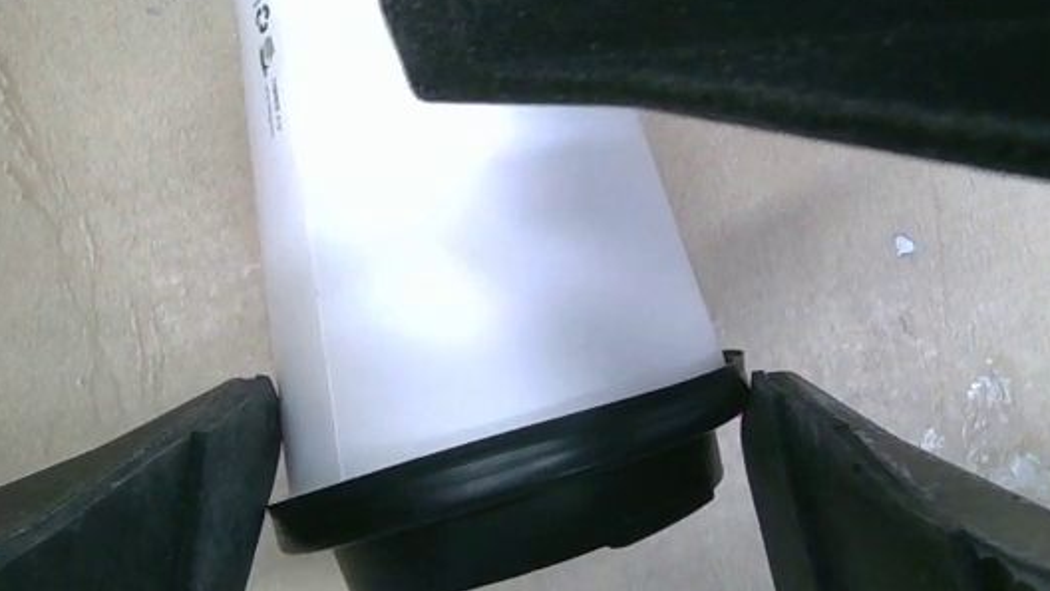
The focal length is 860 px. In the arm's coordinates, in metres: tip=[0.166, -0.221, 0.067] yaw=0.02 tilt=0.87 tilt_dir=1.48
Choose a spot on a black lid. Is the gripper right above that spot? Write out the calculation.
Black lid: at (496, 508)
Spot straight below the gripper: (514, 393)
Gap right in the image ~ -0.005 m
Gap up in the image ~ -0.011 m
Image right, in the arm's axes = (cos(yaw), sin(yaw)) = (cos(0.02), sin(0.02)) = (1.000, 0.020)
Image up, in the arm's axes = (-sin(yaw), cos(yaw)) = (-0.020, 1.000)
Move = gap right * image right + gap up * image up = -0.005 * (1.000, 0.020) + (-0.011) * (-0.020, 1.000) = (-0.005, -0.011) m
Goal = tip + move = (0.166, -0.221) + (-0.005, -0.011) = (0.161, -0.232) m
Length of the move = sqrt((-0.005)**2 + (-0.011)**2) = 0.012 m
Lined up (within 0.02 m)? 0.012 < 0.02, so yes
